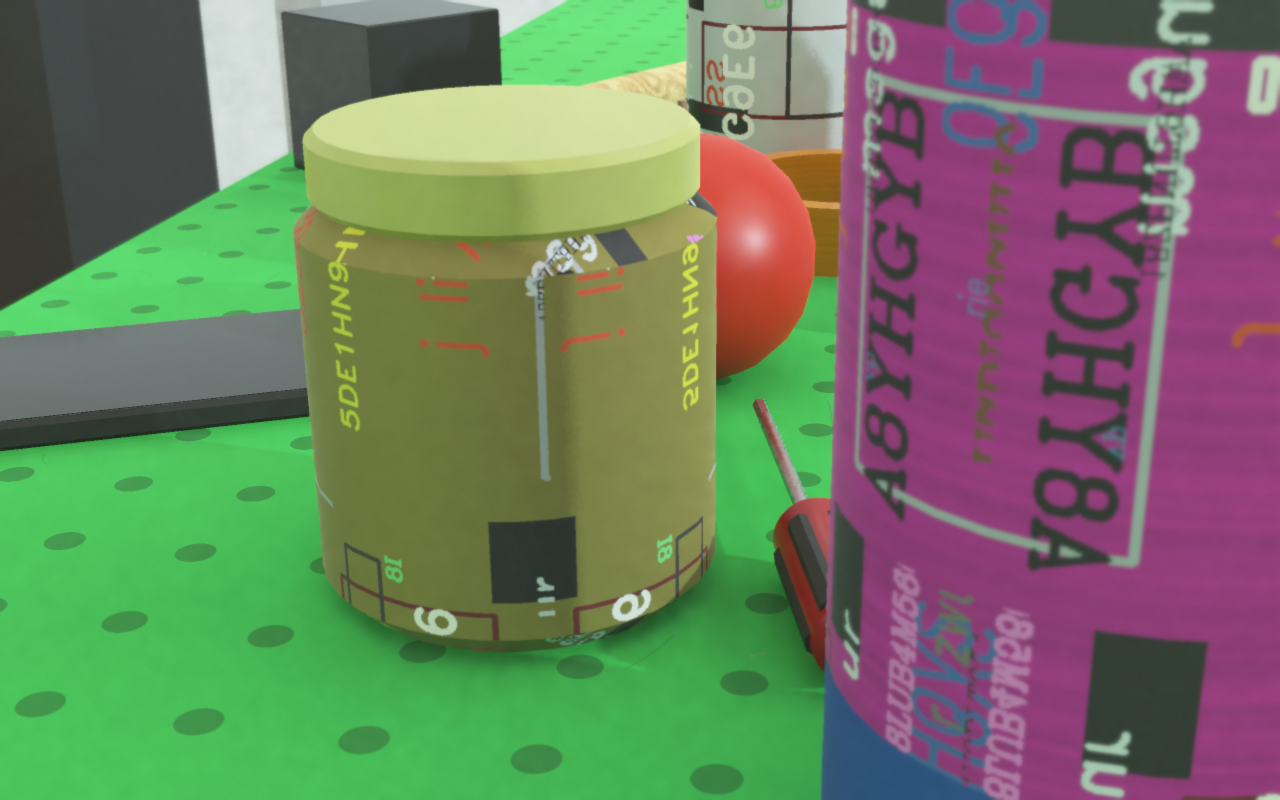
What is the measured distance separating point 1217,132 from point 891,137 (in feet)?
0.13

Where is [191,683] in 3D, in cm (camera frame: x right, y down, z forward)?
(-8.7, 5.5, 31.7)

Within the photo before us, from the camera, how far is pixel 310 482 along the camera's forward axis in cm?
40.5

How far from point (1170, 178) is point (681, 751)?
154mm

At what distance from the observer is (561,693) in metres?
0.31

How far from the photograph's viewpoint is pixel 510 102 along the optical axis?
0.34 m

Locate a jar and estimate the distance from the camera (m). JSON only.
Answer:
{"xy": [510, 360], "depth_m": 0.298}

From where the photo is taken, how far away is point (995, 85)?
0.599 feet

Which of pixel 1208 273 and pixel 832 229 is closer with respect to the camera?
pixel 1208 273

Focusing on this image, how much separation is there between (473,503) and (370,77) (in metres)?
0.39

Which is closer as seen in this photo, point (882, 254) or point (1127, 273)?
point (1127, 273)

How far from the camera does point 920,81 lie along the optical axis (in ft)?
0.63

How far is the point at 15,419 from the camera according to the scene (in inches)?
16.73

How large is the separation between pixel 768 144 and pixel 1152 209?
468mm

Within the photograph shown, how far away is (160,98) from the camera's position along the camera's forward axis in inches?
86.58

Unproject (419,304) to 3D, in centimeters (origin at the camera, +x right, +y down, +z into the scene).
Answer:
(-4.0, -1.7, 29.6)

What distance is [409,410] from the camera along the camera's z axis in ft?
1.00
